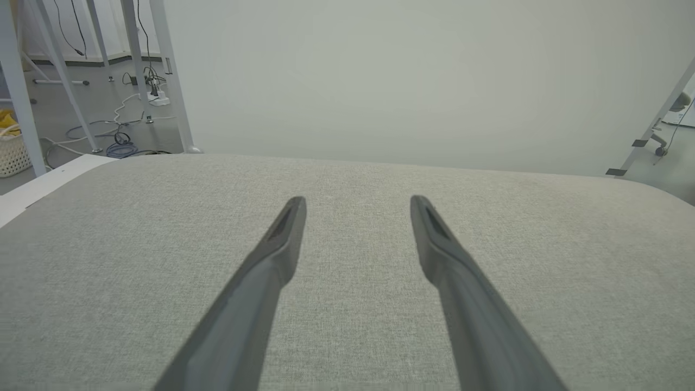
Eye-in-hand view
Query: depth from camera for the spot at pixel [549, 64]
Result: 57.6 centimetres
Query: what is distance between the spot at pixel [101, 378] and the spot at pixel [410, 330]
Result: 21.5 centimetres
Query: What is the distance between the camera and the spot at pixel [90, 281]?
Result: 21.7 centimetres
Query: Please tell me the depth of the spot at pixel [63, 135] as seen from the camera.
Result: 123.4 centimetres
